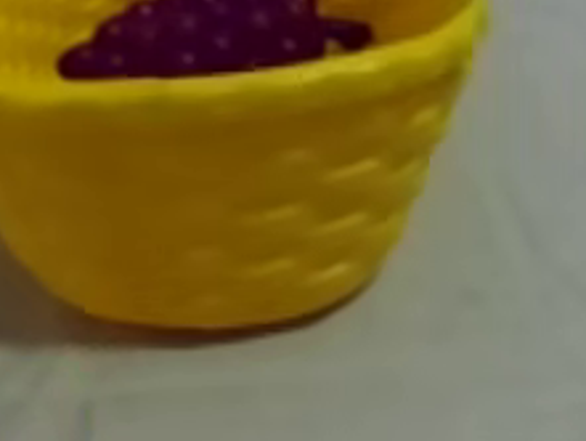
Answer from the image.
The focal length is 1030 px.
* **depth to the surface at (441, 205):** 41.9 centimeters
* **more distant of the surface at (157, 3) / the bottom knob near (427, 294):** bottom knob not visible
* **pixel of the yellow basket:** (202, 203)
